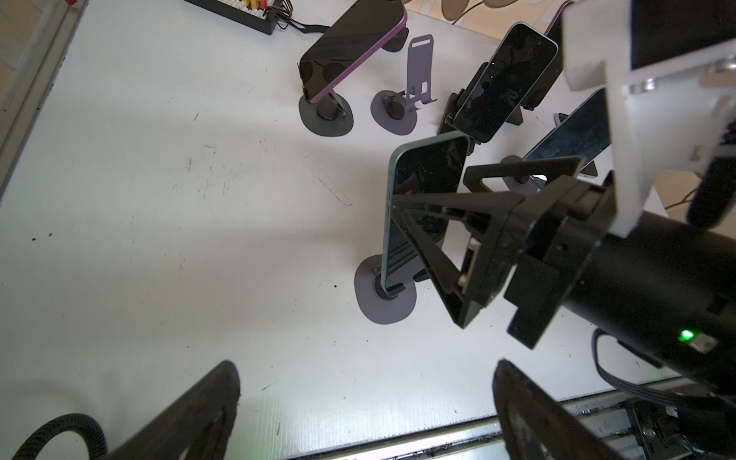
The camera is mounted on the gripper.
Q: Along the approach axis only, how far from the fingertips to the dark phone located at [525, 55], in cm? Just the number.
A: 35
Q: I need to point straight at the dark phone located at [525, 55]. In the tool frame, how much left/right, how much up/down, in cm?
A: right by 22, up by 13
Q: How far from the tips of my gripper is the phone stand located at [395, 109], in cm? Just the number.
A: 42
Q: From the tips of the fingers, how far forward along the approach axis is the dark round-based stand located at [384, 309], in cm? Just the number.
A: 18
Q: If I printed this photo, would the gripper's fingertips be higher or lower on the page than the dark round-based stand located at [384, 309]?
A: lower
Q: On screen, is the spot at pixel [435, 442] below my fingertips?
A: yes
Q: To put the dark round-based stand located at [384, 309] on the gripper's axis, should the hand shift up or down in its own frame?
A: down
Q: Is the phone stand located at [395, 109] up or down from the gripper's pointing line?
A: up
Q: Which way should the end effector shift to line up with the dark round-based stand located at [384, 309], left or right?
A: right
